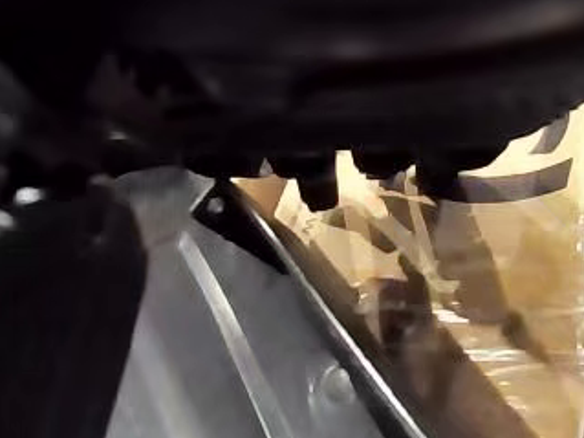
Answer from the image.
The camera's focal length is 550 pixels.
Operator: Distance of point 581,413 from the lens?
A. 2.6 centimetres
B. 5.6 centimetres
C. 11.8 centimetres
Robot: C. 11.8 centimetres
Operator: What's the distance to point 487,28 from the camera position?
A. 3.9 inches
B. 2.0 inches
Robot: B. 2.0 inches
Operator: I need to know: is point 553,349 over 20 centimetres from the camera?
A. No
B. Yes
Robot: A. No
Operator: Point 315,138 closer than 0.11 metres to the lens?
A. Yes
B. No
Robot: A. Yes
